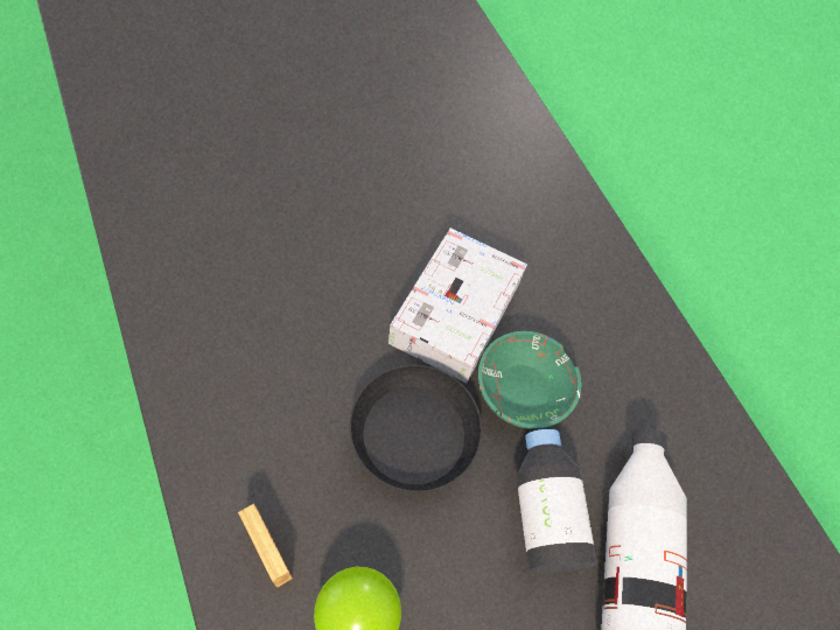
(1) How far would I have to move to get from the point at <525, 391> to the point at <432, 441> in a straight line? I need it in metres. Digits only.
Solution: 0.10
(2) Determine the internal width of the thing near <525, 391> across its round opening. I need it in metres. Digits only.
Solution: 0.09
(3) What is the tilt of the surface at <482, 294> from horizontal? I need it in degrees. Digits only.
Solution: 0
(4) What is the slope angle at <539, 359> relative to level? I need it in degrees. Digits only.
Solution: 42
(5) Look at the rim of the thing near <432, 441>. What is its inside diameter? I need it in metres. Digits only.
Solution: 0.11
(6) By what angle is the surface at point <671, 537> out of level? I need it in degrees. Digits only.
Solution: 18
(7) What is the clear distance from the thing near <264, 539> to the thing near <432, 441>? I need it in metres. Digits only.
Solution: 0.09
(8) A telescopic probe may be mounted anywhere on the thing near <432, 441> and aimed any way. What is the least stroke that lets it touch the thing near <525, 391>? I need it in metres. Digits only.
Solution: 0.01
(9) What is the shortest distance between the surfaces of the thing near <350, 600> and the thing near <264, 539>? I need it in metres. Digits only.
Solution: 0.03
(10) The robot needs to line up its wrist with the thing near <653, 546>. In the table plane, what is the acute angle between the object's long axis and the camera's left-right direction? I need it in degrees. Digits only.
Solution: 79
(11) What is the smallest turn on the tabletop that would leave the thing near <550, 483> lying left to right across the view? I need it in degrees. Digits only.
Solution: 86
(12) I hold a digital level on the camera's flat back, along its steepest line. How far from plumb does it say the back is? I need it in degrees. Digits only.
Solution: 61
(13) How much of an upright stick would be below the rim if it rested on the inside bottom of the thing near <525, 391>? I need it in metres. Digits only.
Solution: 0.03
